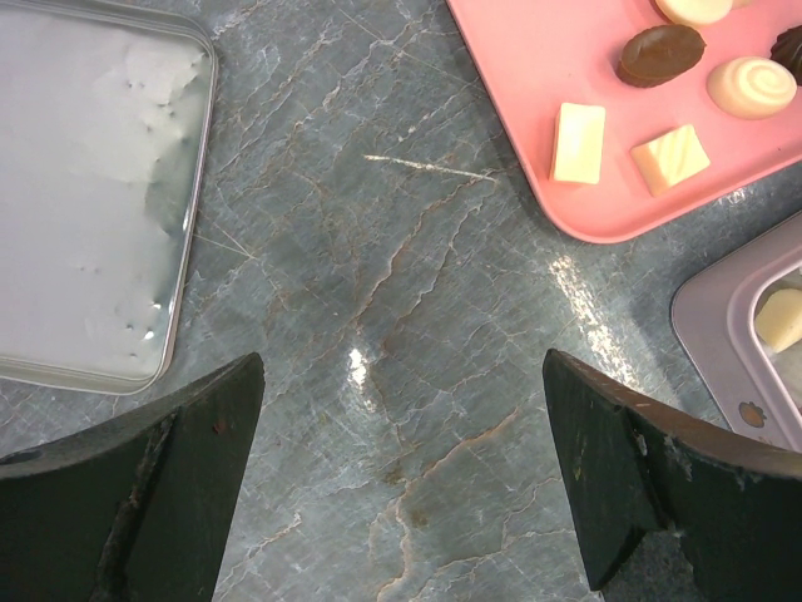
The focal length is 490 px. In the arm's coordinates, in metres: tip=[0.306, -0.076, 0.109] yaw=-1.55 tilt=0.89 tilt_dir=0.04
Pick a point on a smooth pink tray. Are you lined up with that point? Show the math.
Smooth pink tray: at (544, 53)
Going straight down, the gripper lands at: (410, 341)
Gap right in the picture: about 0.067 m
Gap up in the picture: about 0.143 m
Picture right, in the arm's axes = (cos(yaw), sin(yaw)) = (cos(-1.55), sin(-1.55)) = (0.021, -1.000)
Picture up, in the arm's axes = (-sin(yaw), cos(yaw)) = (1.000, 0.021)
Move = gap right * picture right + gap up * picture up = 0.067 * (0.021, -1.000) + 0.143 * (1.000, 0.021) = (0.144, -0.064) m
New position = tip + move = (0.306, -0.076) + (0.144, -0.064) = (0.450, -0.140) m
Distance to move = sqrt(0.144^2 + (-0.064)^2) = 0.158 m
Lined up (within 0.02 m)? 0.158 >= 0.02, so no
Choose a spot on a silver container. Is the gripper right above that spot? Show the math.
Silver container: at (107, 88)
Going straight down, the gripper lands at: (410, 341)
Gap right in the picture: about -0.149 m
Gap up in the picture: about 0.126 m
Picture right, in the arm's axes = (cos(yaw), sin(yaw)) = (cos(-1.55), sin(-1.55)) = (0.021, -1.000)
Picture up, in the arm's axes = (-sin(yaw), cos(yaw)) = (1.000, 0.021)
Move = gap right * picture right + gap up * picture up = -0.149 * (0.021, -1.000) + 0.126 * (1.000, 0.021) = (0.123, 0.152) m
New position = tip + move = (0.306, -0.076) + (0.123, 0.152) = (0.429, 0.076) m
Distance to move = sqrt(0.123^2 + 0.152^2) = 0.196 m
Lined up (within 0.02 m)? 0.196 >= 0.02, so no
